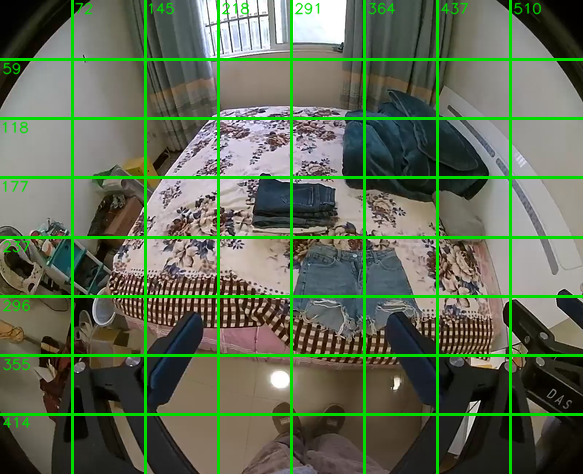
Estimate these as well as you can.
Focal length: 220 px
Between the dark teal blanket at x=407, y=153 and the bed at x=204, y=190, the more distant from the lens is the bed.
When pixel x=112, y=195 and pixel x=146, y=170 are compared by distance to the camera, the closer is pixel x=112, y=195.
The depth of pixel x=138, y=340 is 111.7 cm.
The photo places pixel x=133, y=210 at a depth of 153.4 cm.
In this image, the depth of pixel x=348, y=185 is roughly 108.1 cm.
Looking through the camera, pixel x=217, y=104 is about 183.5 cm away.
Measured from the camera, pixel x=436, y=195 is 97.9 cm away.
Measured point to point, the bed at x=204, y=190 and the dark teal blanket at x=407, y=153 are 106.6 cm apart.
